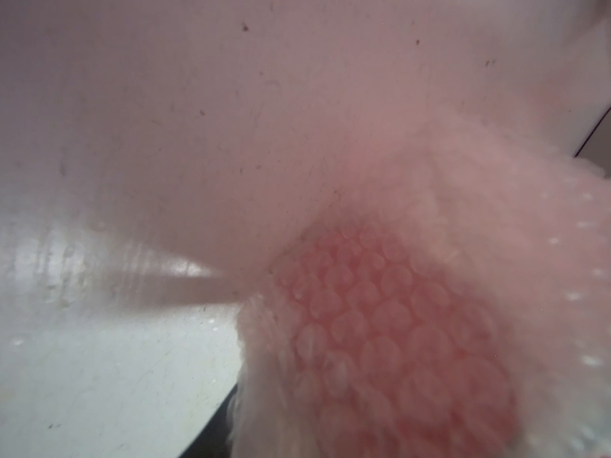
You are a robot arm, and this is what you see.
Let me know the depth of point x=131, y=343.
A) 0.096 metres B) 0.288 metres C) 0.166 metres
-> A
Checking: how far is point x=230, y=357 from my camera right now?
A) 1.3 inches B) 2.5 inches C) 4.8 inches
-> C
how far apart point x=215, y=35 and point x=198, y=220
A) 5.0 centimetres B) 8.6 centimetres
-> A
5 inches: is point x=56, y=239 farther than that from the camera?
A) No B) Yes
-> A
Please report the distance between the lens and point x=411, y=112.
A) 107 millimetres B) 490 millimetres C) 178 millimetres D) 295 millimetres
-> A
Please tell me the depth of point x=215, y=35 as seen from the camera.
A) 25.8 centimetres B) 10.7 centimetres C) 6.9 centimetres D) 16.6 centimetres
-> C
